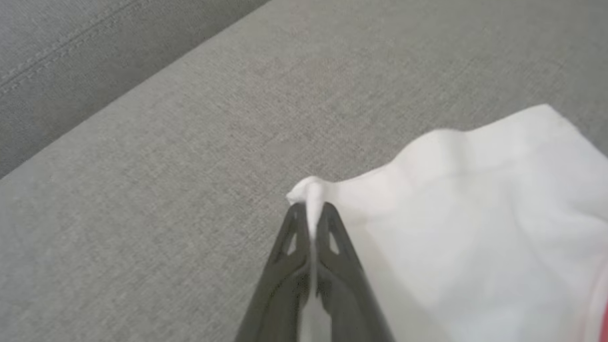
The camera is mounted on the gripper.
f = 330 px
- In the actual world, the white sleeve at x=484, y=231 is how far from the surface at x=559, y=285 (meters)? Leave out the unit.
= 0.025
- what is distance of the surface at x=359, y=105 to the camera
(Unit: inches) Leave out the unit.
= 5.6
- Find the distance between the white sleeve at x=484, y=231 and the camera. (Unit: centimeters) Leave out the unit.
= 9.8
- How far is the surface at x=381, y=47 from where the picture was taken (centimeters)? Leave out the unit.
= 15.9
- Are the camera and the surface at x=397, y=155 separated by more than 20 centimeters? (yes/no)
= No.
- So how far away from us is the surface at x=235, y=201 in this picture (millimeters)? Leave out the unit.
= 123
